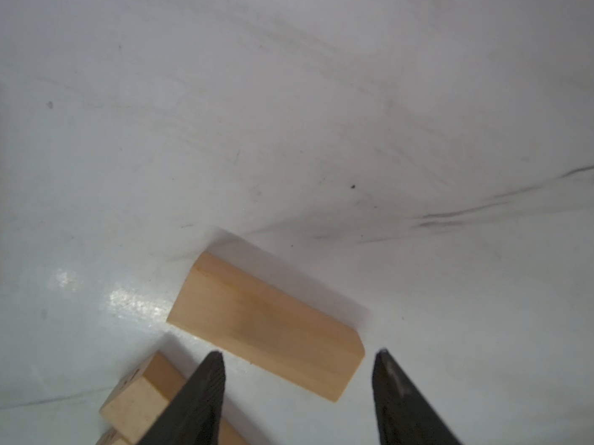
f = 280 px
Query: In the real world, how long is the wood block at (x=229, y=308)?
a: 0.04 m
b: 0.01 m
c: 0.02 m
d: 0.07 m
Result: d
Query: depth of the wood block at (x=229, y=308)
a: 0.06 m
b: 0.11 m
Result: b
